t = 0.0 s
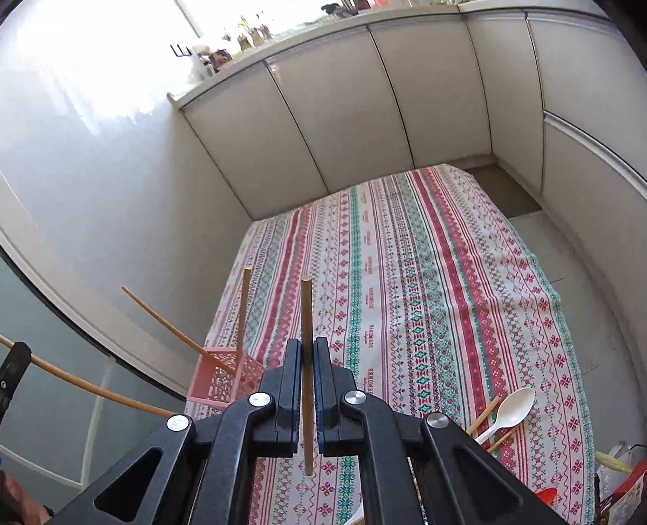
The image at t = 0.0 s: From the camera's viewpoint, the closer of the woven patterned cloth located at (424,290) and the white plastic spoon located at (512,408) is the white plastic spoon.
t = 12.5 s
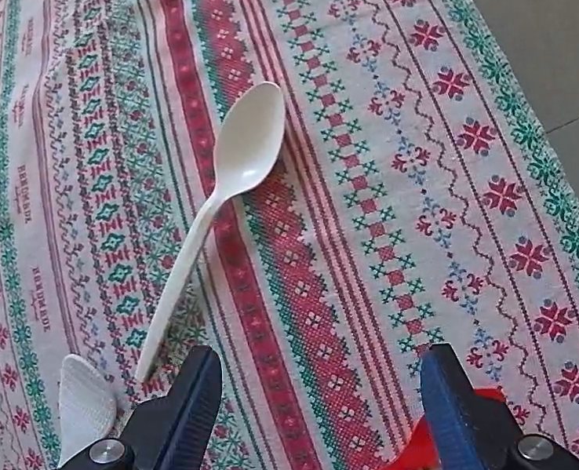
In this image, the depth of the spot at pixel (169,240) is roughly 24 centimetres.
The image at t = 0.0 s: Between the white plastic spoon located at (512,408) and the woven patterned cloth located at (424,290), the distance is 22 centimetres.
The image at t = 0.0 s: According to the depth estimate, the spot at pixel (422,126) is 93 centimetres from the camera.
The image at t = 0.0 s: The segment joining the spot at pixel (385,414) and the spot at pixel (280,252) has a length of 53 centimetres.
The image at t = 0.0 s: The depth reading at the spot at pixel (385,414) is 7 centimetres.
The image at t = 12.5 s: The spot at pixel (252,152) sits 22 centimetres from the camera.
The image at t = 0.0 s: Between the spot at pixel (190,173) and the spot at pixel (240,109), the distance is 33 centimetres.
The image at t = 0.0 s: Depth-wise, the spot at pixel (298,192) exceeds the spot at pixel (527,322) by 90 centimetres.
